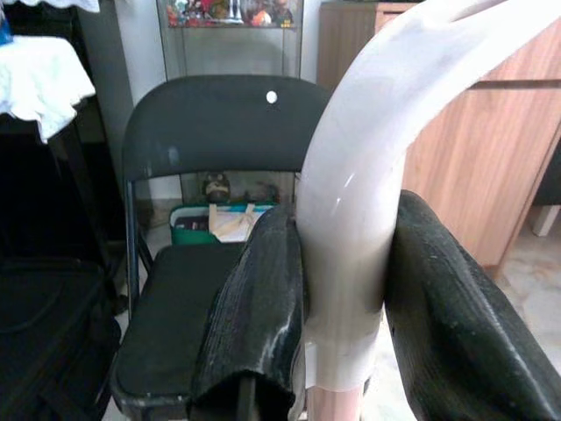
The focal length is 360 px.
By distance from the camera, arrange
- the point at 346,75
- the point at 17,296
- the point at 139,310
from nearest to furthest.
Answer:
the point at 346,75
the point at 139,310
the point at 17,296

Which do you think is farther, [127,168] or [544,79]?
[544,79]

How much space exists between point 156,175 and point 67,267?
1.570 feet

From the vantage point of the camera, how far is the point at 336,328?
86 millimetres

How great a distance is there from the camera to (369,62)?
0.213 feet

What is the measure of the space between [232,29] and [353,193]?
3.488 feet

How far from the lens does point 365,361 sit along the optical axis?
98 mm

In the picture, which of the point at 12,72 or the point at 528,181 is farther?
the point at 528,181

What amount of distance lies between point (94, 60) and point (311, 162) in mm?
1101

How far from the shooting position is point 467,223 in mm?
1100

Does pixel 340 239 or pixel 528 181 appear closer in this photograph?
pixel 340 239

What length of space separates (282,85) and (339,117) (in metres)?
0.636

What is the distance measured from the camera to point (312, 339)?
93 millimetres

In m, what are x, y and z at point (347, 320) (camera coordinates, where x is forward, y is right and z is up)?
(0.084, 0.015, -0.027)

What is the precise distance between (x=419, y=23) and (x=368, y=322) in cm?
6.5

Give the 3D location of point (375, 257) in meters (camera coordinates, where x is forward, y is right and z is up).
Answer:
(0.073, 0.019, -0.011)

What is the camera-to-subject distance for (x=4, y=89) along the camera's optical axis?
0.669m

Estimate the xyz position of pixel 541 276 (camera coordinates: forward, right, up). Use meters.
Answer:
(1.254, 0.917, -0.249)

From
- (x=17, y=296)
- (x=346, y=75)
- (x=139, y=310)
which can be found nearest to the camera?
(x=346, y=75)

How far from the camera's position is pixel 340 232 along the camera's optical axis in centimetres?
7.0

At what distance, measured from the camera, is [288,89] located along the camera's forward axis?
0.668m

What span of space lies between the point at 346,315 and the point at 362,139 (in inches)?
1.65

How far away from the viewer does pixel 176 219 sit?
3.700ft
